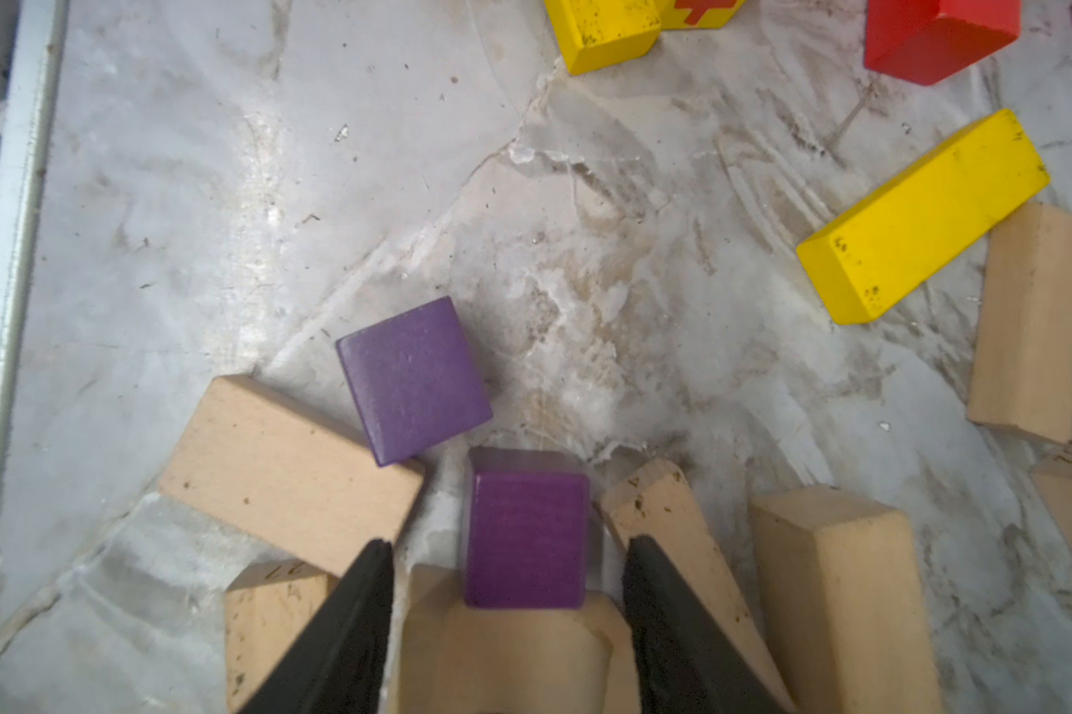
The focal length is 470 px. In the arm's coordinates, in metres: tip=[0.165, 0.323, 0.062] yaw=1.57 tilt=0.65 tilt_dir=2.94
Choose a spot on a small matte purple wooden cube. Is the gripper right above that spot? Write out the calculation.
Small matte purple wooden cube: at (527, 535)
Going straight down, the gripper lands at: (503, 536)
Offset right in the picture: about 0.006 m
Offset up in the picture: about 0.000 m
Picture right, in the arm's axes = (cos(yaw), sin(yaw)) = (cos(1.57), sin(1.57)) = (0.001, 1.000)
Picture up, in the arm's axes = (-sin(yaw), cos(yaw)) = (-1.000, 0.001)
Move = offset right * picture right + offset up * picture up = 0.006 * (0.001, 1.000) + 0.000 * (-1.000, 0.001) = (0.000, 0.006) m
Goal = tip + move = (0.165, 0.323) + (0.000, 0.006) = (0.165, 0.329) m
Length of the move = sqrt(0.000^2 + 0.006^2) = 0.006 m
Lined up (within 0.02 m)? 0.006 < 0.02, so yes
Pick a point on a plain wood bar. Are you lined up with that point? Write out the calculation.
Plain wood bar: at (286, 466)
Going straight down, the gripper lands at: (503, 536)
Offset right in the picture: about -0.054 m
Offset up in the picture: about 0.014 m
Picture right, in the arm's axes = (cos(yaw), sin(yaw)) = (cos(1.57), sin(1.57)) = (0.001, 1.000)
Picture up, in the arm's axes = (-sin(yaw), cos(yaw)) = (-1.000, 0.001)
Move = offset right * picture right + offset up * picture up = -0.054 * (0.001, 1.000) + 0.014 * (-1.000, 0.001) = (-0.014, -0.054) m
Goal = tip + move = (0.165, 0.323) + (-0.014, -0.054) = (0.151, 0.269) m
Length of the move = sqrt((-0.014)^2 + (-0.054)^2) = 0.056 m
Lined up (within 0.02 m)? 0.056 >= 0.02, so no
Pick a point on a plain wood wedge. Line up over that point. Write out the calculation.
Plain wood wedge: at (671, 519)
Going straight down, the gripper lands at: (503, 536)
Offset right in the picture: about 0.051 m
Offset up in the picture: about -0.002 m
Picture right, in the arm's axes = (cos(yaw), sin(yaw)) = (cos(1.57), sin(1.57)) = (0.001, 1.000)
Picture up, in the arm's axes = (-sin(yaw), cos(yaw)) = (-1.000, 0.001)
Move = offset right * picture right + offset up * picture up = 0.051 * (0.001, 1.000) + (-0.002) * (-1.000, 0.001) = (0.002, 0.051) m
Goal = tip + move = (0.165, 0.323) + (0.002, 0.051) = (0.167, 0.374) m
Length of the move = sqrt(0.002^2 + 0.051^2) = 0.051 m
Already lined up (within 0.02 m)? 0.051 >= 0.02, so no
